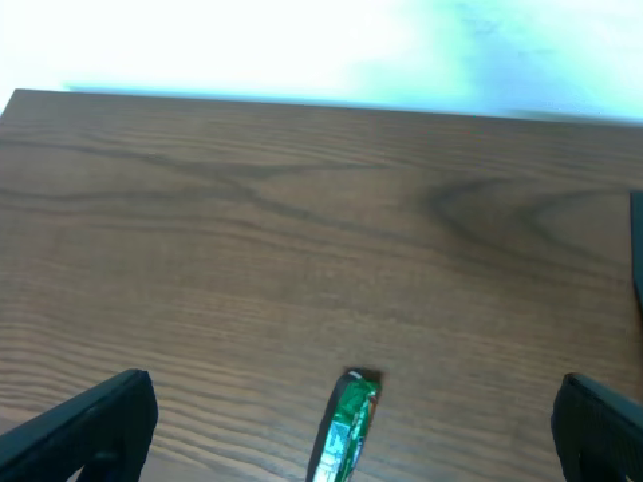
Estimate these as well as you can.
Prompt: Of the spot at (520, 453) and the spot at (44, 234), which has the smaller depth? Answer in a sentence.
Response: The spot at (520, 453) sits closer.

Prompt: Tell me the distance from the viewpoint to the spot at (137, 66). A rough figure will do. Answer in a sentence.
Response: The depth is 502 mm.

Prompt: Estimate the true distance between the spot at (137, 66) and the spot at (32, 447). A rough figure will do. Tell me briefly.
Response: Best guess: 520 mm.

Prompt: Please identify which of the spot at (32, 447) and the spot at (235, 378) is nearest the camera. Tell me briefly.
Response: the spot at (32, 447)

Prompt: Can you tell how far the spot at (582, 127) is from the camera? A rough figure will do. Answer in a sentence.
Response: The depth is 390 mm.

